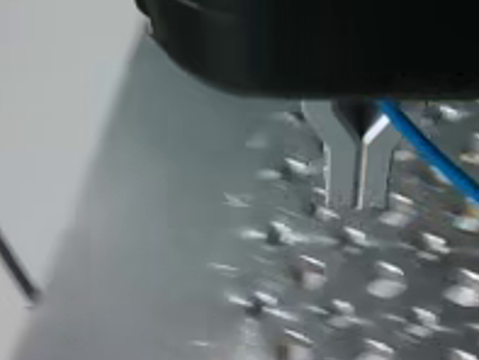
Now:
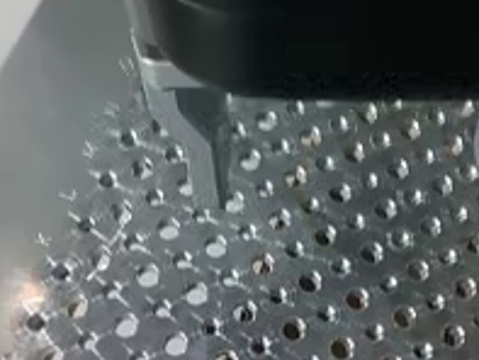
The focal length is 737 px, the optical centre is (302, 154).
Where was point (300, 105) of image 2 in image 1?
out of view
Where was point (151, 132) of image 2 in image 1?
hidden
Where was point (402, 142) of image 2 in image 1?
out of view
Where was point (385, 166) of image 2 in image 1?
out of view
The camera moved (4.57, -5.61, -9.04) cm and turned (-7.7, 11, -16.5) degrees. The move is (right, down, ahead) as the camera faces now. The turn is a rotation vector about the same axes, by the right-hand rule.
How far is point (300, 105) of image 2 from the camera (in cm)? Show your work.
Match in image 1: out of view, so can't triangulate
Depth by eye ~ 32.2 cm
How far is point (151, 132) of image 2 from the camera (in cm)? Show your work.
Match in image 1: hidden, so can't triangulate
Depth by eye ~ 31.0 cm
